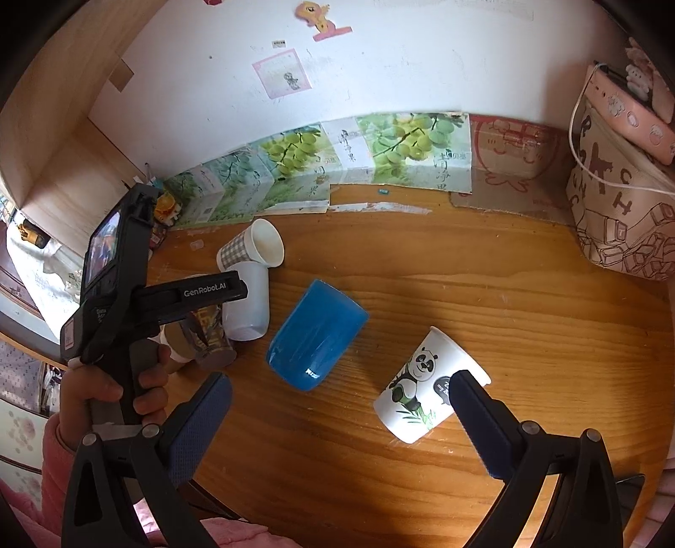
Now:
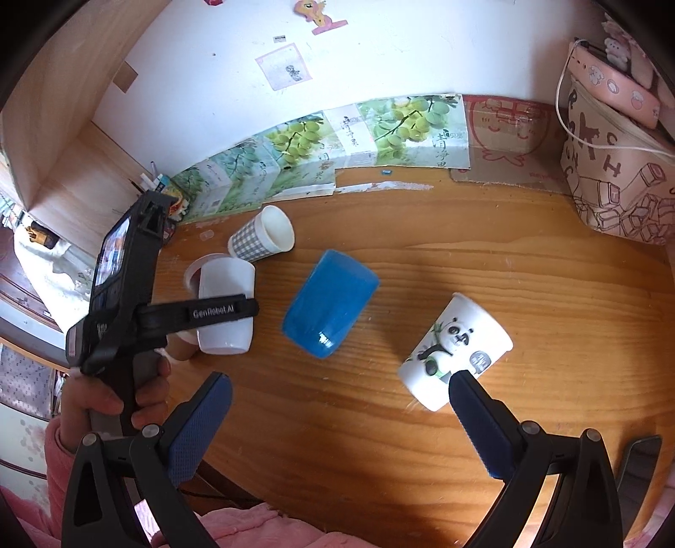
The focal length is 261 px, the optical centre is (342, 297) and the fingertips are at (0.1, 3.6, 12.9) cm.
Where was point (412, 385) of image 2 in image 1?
[389, 422]
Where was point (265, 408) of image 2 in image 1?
[250, 431]
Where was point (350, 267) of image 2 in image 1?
[338, 299]
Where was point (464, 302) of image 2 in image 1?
[442, 338]
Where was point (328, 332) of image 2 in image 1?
[313, 364]
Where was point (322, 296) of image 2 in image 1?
[308, 328]
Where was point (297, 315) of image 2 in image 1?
[283, 343]
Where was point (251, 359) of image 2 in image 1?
[238, 381]
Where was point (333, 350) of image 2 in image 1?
[319, 382]
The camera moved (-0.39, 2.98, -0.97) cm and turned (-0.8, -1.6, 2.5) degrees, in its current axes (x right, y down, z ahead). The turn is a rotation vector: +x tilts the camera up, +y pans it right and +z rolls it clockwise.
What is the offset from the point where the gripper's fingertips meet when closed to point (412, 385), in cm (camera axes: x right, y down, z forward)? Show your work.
Same point in image 1: (389, 422)
Lens distortion: too large to triangulate
Estimated depth ≈ 19.3 cm
Right of the camera ≈ 5.6 cm
Down from the camera ≈ 7.0 cm
From the fingertips = (right, down, depth) − fingertips = (5.6, 7.0, 19.3) − (0.1, 3.6, 12.9) = (5.5, 3.4, 6.4) cm
Would the fingertips close on that exact spot? no
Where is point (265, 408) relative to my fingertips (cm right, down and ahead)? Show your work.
Same point in image 1: (250, 431)
Lens distortion: too large to triangulate
Estimated depth ≈ 29.0 cm
Right of the camera ≈ -9.4 cm
Down from the camera ≈ 13.7 cm
From the fingertips = (right, down, depth) − fingertips = (-9.4, 13.7, 29.0) − (0.1, 3.6, 12.9) = (-9.5, 10.1, 16.1) cm
Would the fingertips close on that exact spot? no
